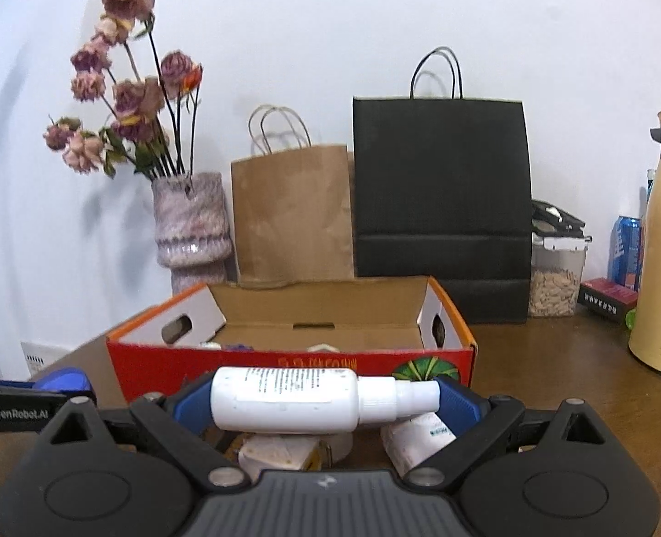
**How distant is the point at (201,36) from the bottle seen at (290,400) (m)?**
roughly 0.724m

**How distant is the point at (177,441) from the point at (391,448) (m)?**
roughly 0.169m

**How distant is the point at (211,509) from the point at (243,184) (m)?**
roughly 0.557m

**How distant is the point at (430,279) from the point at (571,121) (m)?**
roughly 0.435m

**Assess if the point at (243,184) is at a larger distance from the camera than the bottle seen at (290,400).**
Yes.

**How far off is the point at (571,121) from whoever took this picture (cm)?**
Roughly 47.3cm from the viewpoint.

